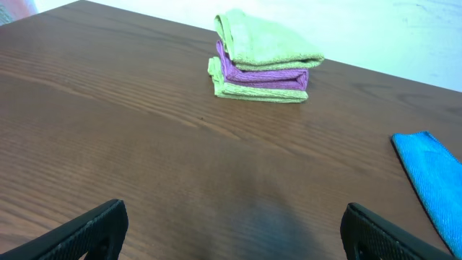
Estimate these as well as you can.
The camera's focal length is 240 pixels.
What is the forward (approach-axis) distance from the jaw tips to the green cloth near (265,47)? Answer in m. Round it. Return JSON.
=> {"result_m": 0.30}
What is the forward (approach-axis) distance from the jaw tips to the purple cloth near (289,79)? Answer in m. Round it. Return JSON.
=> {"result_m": 0.30}
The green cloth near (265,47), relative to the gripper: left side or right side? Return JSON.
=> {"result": "right"}
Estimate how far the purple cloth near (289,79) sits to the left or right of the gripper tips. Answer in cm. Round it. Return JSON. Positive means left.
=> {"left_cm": -9}
